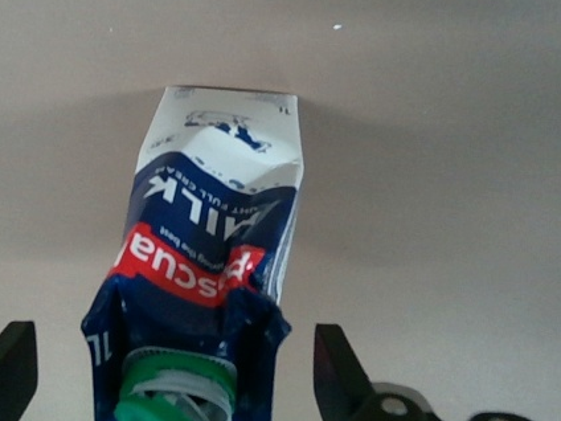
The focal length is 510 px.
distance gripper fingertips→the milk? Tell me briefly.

The fingertips are 1.4 inches from the milk.

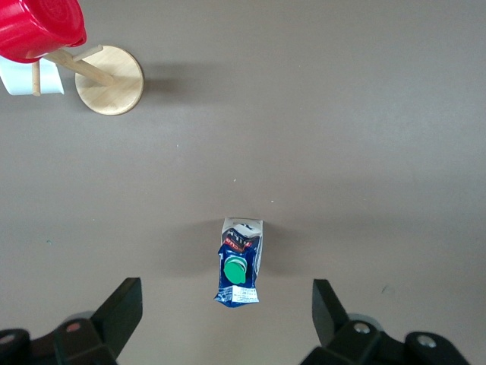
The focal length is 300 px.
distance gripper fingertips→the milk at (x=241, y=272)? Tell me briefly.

The fingertips are 9.2 inches from the milk at (x=241, y=272).

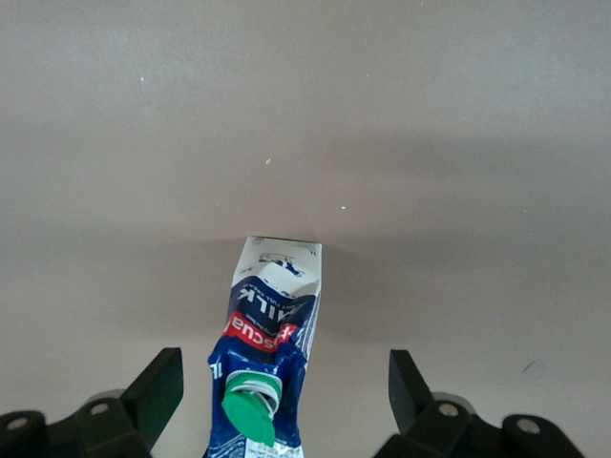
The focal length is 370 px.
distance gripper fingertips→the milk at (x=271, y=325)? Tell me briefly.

The fingertips are 2.9 inches from the milk at (x=271, y=325).

